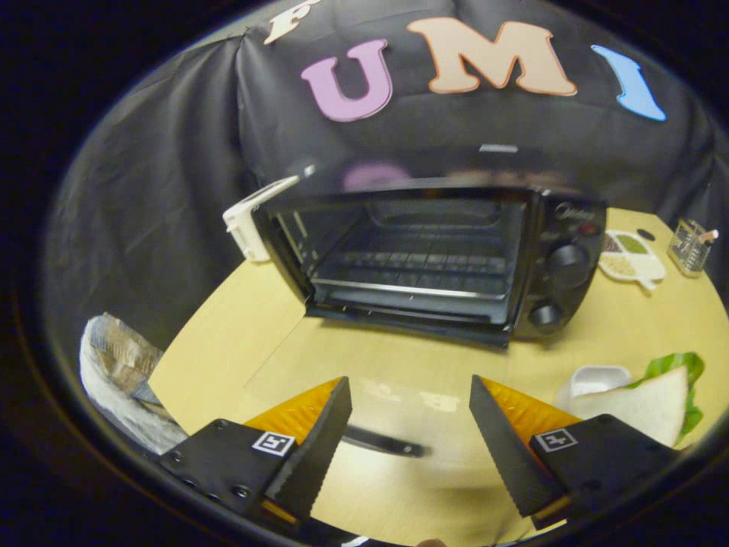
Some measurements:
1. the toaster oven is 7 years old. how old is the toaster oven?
7 years
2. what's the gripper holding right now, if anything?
nothing, it's empty
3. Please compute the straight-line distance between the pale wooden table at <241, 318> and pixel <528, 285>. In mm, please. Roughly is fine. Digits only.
448
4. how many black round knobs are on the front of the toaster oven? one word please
two
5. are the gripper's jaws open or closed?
open
